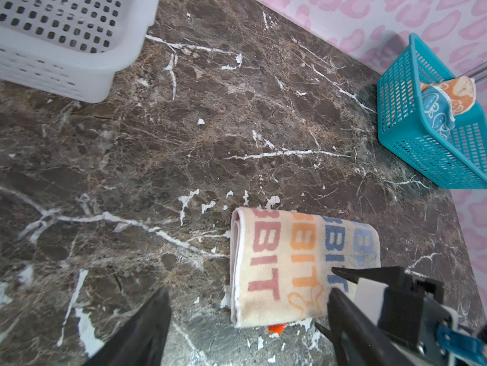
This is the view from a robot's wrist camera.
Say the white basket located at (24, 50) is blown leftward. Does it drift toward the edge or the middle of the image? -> The edge
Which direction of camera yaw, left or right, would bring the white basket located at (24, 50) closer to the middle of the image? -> Left
